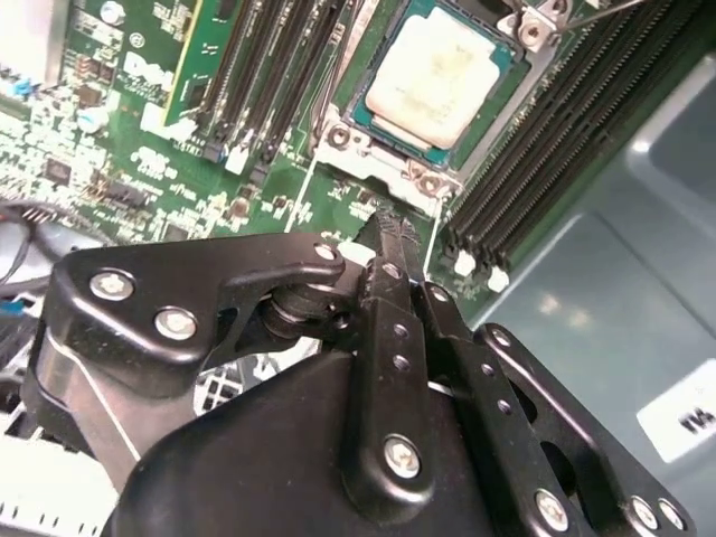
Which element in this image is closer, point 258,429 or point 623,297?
point 258,429

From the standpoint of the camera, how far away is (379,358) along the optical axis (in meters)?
0.080

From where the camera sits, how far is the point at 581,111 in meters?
0.187

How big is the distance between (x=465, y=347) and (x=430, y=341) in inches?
0.40

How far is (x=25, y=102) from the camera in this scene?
187 millimetres

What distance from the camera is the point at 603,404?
0.515 feet

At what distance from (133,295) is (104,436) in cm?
2.1

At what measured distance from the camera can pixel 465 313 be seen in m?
0.251

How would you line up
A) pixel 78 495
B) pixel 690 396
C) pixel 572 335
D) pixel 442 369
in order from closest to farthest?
pixel 442 369 < pixel 690 396 < pixel 572 335 < pixel 78 495

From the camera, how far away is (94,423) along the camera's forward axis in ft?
0.216

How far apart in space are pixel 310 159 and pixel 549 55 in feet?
0.350

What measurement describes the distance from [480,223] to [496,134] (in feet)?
0.139

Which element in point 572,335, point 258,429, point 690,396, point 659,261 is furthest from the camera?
point 572,335

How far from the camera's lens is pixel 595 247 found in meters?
0.190

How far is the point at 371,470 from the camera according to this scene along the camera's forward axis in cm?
5.8

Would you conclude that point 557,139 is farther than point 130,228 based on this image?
No

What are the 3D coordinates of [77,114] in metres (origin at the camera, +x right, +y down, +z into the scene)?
(-0.120, -0.065, 0.189)

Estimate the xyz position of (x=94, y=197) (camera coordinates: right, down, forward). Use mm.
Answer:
(-125, -33, 211)

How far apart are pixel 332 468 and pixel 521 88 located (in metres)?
0.172

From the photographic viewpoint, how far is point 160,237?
0.224 meters

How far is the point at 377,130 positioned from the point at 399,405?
5.54 inches

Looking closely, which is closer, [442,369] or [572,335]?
[442,369]

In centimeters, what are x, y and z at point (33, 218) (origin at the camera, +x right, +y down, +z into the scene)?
(-15.9, -2.3, 21.6)
